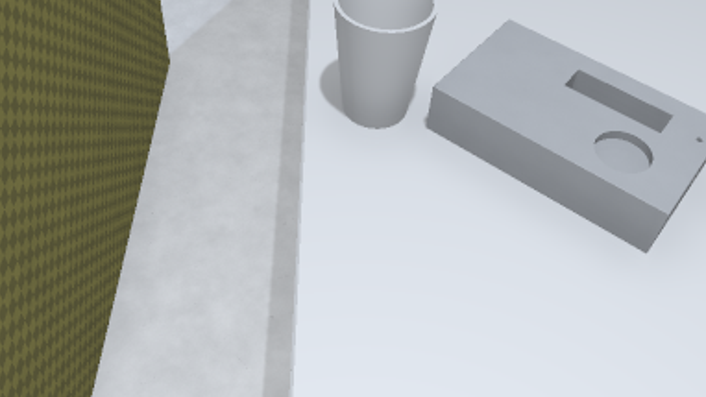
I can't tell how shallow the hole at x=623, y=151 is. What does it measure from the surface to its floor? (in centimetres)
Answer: 0.7
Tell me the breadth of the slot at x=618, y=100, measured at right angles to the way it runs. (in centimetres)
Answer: 2.3
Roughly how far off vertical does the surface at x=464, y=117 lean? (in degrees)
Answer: 1
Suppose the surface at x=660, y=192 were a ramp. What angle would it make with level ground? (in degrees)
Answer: 0
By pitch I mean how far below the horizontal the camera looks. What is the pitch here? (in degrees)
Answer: 50
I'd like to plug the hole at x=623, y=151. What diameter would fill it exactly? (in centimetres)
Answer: 3.8
